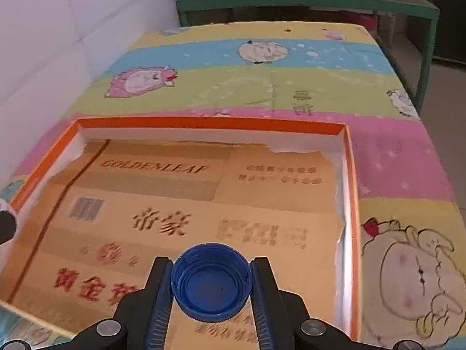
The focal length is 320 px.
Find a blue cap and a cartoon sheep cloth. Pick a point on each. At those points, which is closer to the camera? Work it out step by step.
Blue cap: at (209, 276), depth ~ 11.9 cm
Cartoon sheep cloth: at (414, 290), depth ~ 18.8 cm
Depths: 11.9 < 18.8
Closer to the camera: blue cap
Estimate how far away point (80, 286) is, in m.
0.23
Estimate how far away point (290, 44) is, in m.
0.52
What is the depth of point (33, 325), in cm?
20.4
